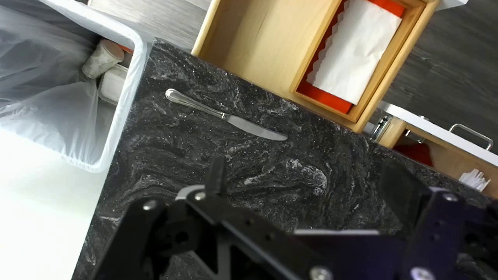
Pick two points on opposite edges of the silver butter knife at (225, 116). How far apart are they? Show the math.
True span ~ 22.6 cm
Edge pixels: (166, 92), (283, 140)
Span in pixels = sqrt((283 - 166)**2 + (140 - 92)**2) = 126 px
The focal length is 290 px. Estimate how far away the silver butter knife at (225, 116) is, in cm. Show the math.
Distance = focal length * true span / span in pixels = 290 * 22.6 / 126 = 52.0 cm
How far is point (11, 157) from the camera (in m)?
0.968
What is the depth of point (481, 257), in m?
0.113
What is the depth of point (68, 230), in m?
0.877
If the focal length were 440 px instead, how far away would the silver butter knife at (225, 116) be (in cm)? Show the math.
Distance = focal length * true span / span in pixels = 440 * 22.6 / 126 = 78.9 cm
